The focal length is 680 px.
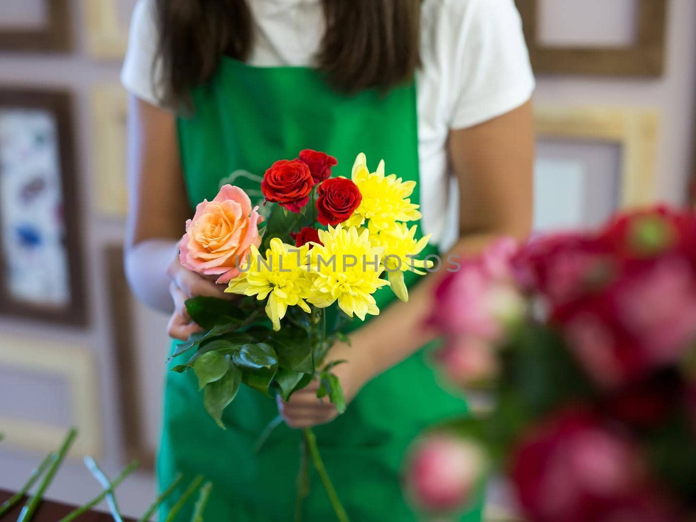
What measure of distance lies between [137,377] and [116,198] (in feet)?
1.52

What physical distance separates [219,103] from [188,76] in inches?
2.1

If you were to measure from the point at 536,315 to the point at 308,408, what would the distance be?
1.47 ft

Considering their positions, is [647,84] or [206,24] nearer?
[206,24]

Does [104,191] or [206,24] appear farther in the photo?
[104,191]

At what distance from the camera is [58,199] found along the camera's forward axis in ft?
5.37

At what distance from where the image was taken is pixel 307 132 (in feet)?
2.85

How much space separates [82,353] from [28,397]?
27 centimetres

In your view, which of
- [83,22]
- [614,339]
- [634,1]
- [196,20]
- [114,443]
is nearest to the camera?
[614,339]

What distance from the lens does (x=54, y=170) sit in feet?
5.30

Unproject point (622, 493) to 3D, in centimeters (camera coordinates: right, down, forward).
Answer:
(8, 7, 20)

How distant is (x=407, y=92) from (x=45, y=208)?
1.15 m

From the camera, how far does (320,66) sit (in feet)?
2.79

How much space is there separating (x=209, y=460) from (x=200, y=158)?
40 centimetres

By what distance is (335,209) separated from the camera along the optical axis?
0.48m

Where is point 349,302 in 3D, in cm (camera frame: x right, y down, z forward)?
(0, 3, 48)

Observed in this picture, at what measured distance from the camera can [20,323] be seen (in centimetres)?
177

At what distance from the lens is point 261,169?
882 mm

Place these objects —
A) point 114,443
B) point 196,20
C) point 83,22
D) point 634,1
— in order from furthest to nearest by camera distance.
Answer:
point 114,443 > point 83,22 > point 634,1 > point 196,20

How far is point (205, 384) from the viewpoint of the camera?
50 cm

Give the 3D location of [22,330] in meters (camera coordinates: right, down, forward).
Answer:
(-0.85, 0.18, 1.78)

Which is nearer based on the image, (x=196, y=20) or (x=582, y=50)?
(x=196, y=20)

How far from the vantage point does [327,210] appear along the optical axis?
18.9 inches
